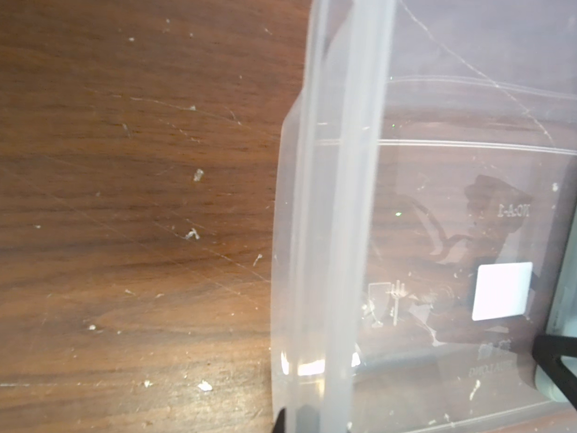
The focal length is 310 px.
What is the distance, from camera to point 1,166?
4.79 inches

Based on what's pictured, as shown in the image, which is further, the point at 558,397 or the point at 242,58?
the point at 558,397

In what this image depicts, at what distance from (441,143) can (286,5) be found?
0.094 m

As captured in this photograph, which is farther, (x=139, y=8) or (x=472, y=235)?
(x=472, y=235)

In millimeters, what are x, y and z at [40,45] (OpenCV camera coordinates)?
(-90, -58, 121)

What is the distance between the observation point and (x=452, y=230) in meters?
0.164

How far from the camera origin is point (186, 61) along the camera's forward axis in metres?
0.133

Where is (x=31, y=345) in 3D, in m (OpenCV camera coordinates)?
(-0.104, 0.049, 0.130)

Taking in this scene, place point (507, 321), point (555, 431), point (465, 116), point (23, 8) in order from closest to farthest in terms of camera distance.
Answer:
point (23, 8)
point (465, 116)
point (507, 321)
point (555, 431)

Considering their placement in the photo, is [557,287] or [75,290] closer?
[75,290]

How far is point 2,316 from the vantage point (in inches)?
4.97

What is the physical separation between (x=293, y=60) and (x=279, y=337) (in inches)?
4.78

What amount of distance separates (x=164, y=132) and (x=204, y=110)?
0.018 meters

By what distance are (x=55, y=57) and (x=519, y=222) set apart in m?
0.231

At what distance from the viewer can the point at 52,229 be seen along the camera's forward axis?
12.7 cm

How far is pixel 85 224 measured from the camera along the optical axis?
13.0cm

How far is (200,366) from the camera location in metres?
0.147

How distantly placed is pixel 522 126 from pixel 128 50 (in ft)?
0.623

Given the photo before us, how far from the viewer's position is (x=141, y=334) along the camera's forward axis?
0.139m

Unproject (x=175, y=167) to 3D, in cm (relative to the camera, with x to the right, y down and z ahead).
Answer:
(-4.7, -1.9, 13.6)

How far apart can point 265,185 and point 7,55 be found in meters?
0.102

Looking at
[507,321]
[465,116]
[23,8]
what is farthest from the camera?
[507,321]

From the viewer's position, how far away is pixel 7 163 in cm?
12.2
